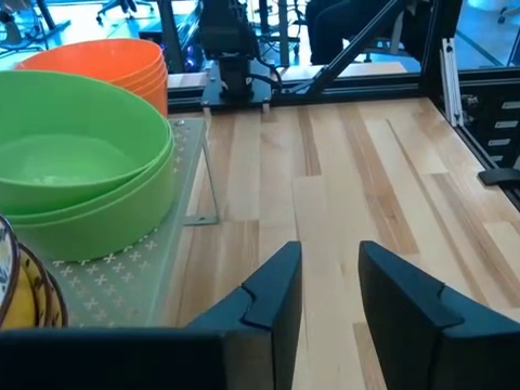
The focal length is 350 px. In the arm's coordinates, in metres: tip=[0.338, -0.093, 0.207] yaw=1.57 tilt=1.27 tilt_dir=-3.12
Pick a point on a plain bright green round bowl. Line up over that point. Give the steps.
Plain bright green round bowl: at (57, 135)
Going straight down, the gripper lands: below the picture
Gap right in the picture: about -0.188 m
Gap up in the picture: about 0.152 m
Picture right, in the arm's axes = (cos(yaw), sin(yaw)) = (cos(1.57), sin(1.57)) = (0.001, 1.000)
Picture up, in the arm's axes = (-sin(yaw), cos(yaw)) = (-1.000, 0.001)
Move = gap right * picture right + gap up * picture up = -0.188 * (0.001, 1.000) + 0.152 * (-1.000, 0.001) = (-0.152, -0.188) m
New position = tip + move = (0.338, -0.093) + (-0.152, -0.188) = (0.186, -0.281) m
Distance to move = sqrt((-0.152)^2 + (-0.188)^2) = 0.242 m
Already lined up (within 0.02 m)? 0.242 >= 0.02, so no
